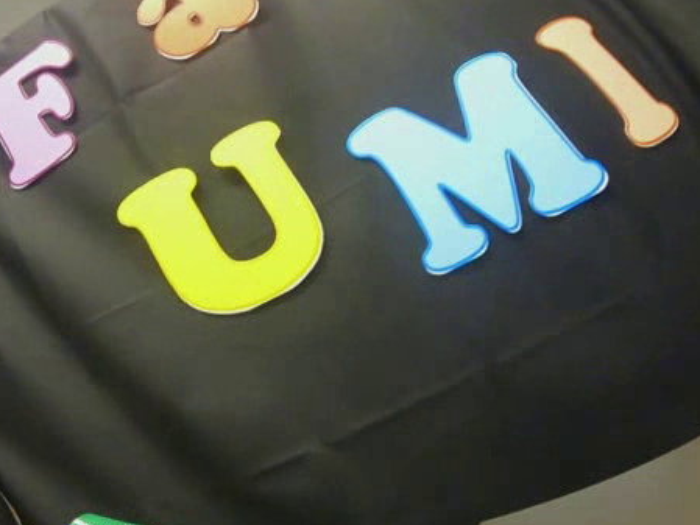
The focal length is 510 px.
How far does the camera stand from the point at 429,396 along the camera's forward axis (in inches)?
29.06

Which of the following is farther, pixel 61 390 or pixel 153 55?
pixel 153 55

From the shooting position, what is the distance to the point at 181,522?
26.83 inches

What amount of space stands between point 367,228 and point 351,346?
0.20 meters

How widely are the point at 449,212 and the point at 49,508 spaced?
854mm

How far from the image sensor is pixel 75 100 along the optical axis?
838mm

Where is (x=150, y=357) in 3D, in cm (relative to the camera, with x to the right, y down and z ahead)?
(-30.7, 16.8, 73.4)

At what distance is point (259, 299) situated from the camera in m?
0.77

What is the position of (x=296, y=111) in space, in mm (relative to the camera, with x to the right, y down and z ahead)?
(-66, -287, 826)

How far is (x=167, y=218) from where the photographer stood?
2.614 feet

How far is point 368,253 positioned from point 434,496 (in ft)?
1.40

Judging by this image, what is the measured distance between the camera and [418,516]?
0.70 metres

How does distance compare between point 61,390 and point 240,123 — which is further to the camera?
point 240,123

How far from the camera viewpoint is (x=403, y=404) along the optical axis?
737 millimetres

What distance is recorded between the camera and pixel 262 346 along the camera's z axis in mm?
752

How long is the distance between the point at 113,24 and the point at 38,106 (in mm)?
256

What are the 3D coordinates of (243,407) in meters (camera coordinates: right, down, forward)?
(-0.154, 0.249, 0.727)

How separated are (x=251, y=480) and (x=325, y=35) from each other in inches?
33.71

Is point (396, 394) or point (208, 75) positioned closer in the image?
point (396, 394)

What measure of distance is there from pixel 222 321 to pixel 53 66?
68.9 cm

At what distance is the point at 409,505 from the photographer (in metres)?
0.71
